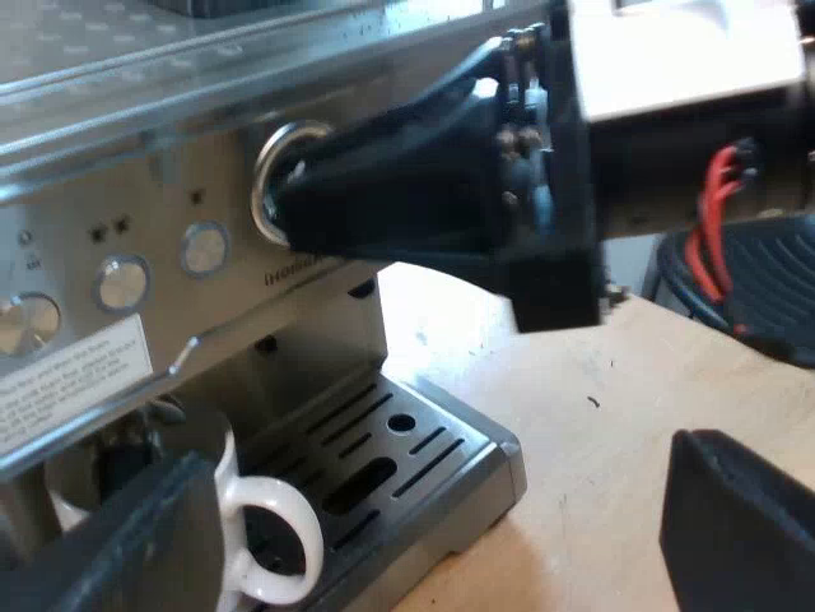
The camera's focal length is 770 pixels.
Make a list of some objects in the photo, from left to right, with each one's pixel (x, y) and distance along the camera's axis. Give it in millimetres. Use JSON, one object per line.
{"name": "white mug", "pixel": [71, 487], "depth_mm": 327}
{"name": "silver espresso machine", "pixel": [140, 265], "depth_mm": 237}

